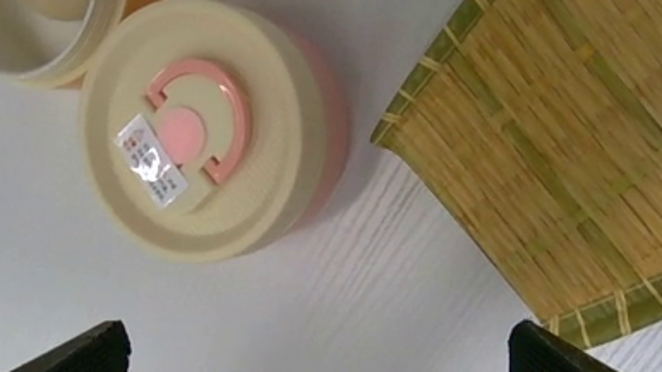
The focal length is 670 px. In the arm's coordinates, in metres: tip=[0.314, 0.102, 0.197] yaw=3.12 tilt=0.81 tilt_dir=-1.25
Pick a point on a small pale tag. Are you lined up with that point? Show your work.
Small pale tag: at (143, 150)
Spot straight below the gripper: (449, 239)
Error right in the picture ≈ -0.127 m
Error up in the picture ≈ 0.041 m
Picture right, in the arm's axes = (cos(yaw), sin(yaw)) = (cos(3.12), sin(3.12)) = (-1.000, 0.022)
Picture up, in the arm's axes = (-sin(yaw), cos(yaw)) = (-0.022, -1.000)
Move = error right · picture right + error up · picture up = -0.127 · (-1.000, 0.022) + 0.041 · (-0.022, -1.000) = (0.126, -0.044) m
Target = tip + move = (0.314, 0.102) + (0.126, -0.044) = (0.440, 0.058) m
Distance to move = √(0.126² + (-0.044)²) = 0.133 m
Lined up (within 0.02 m)? 0.133 ≥ 0.02, so no
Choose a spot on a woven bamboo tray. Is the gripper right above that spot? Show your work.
Woven bamboo tray: at (642, 112)
Spot straight below the gripper: (449, 239)
Error right in the picture ≈ 0.082 m
Error up in the picture ≈ 0.059 m
Picture right, in the arm's axes = (cos(yaw), sin(yaw)) = (cos(3.12), sin(3.12)) = (-1.000, 0.022)
Picture up, in the arm's axes = (-sin(yaw), cos(yaw)) = (-0.022, -1.000)
Move = error right · picture right + error up · picture up = 0.082 · (-1.000, 0.022) + 0.059 · (-0.022, -1.000) = (-0.083, -0.057) m
Target = tip + move = (0.314, 0.102) + (-0.083, -0.057) = (0.231, 0.045) m
Distance to move = √((-0.083)² + (-0.057)²) = 0.101 m
Lined up (within 0.02 m)? 0.101 ≥ 0.02, so no
